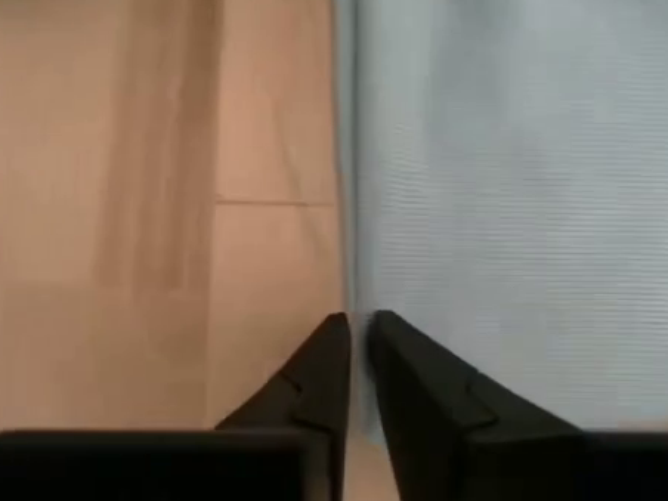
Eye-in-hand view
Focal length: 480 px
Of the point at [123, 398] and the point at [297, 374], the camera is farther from the point at [123, 398].
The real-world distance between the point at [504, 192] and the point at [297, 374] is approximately 0.08 metres.
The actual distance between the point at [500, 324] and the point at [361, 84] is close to 0.07 metres.
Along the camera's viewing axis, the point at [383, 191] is 0.12 metres out.
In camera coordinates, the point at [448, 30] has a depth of 0.13 metres.
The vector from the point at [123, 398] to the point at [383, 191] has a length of 0.08 metres.
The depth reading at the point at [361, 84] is 0.12 metres.
